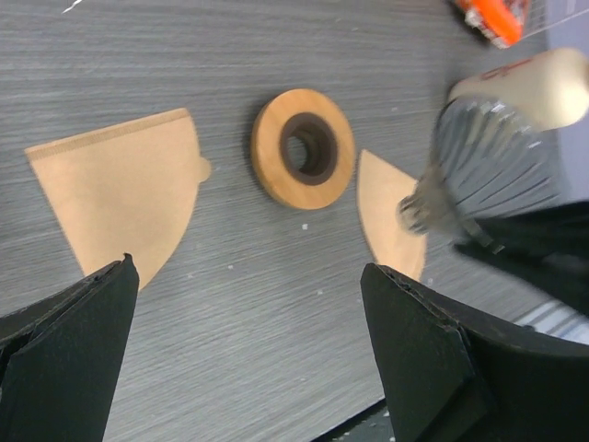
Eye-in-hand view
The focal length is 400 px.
Of the point at (257, 261) and the dripper near (490, 166), the shallower in depth is the dripper near (490, 166).
From where the picture was taken, the point at (135, 368) is about 26.9 cm away.
For the point at (35, 154) versus the point at (524, 77), closer to the camera is the point at (35, 154).
The picture puts the point at (401, 297) at a depth of 11.4 cm.
The distance from the camera to the point at (271, 129) is 31.2 cm.
The distance between the lens and the point at (172, 343) is 28.5 cm.
